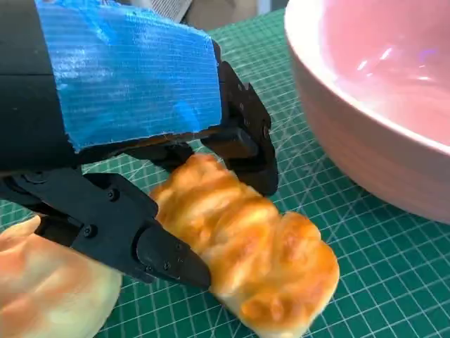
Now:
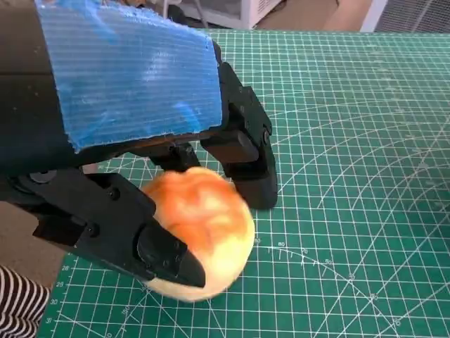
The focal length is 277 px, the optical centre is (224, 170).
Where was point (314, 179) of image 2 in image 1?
hidden
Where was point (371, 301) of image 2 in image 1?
hidden
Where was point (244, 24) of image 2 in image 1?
hidden
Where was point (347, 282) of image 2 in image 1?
hidden
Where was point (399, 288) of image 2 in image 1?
hidden
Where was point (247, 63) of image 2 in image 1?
hidden
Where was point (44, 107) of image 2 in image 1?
on the gripper
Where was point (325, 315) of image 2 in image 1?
out of view
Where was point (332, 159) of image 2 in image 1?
hidden
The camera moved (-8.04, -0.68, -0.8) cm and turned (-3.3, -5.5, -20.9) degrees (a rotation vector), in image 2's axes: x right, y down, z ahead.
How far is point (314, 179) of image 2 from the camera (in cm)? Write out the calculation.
Same point in image 1: hidden, so can't triangulate
Depth by eye ≈ 21.0 cm
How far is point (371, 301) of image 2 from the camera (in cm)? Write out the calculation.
Same point in image 1: hidden, so can't triangulate
Depth by eye ≈ 16.2 cm
